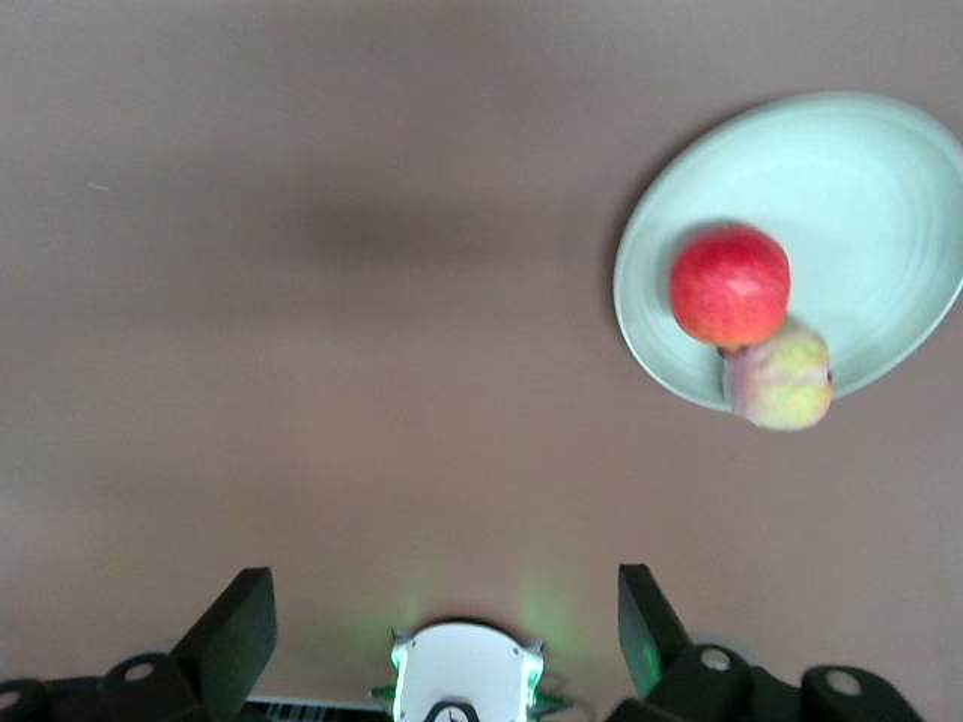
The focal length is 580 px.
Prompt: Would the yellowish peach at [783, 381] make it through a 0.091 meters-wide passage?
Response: Yes.

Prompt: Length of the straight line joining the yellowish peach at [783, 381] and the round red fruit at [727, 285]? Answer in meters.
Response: Approx. 0.081 meters.

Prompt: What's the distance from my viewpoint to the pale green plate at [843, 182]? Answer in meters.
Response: Approx. 0.368 meters.

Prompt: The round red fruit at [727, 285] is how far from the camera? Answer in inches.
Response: Approx. 14.0 inches.

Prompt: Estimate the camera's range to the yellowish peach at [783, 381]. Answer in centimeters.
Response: Approx. 38.3 centimeters.

